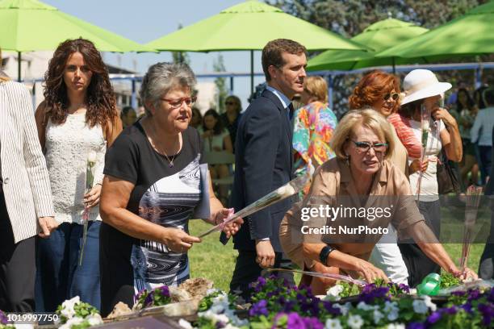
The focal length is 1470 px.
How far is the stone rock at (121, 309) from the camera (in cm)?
545.8
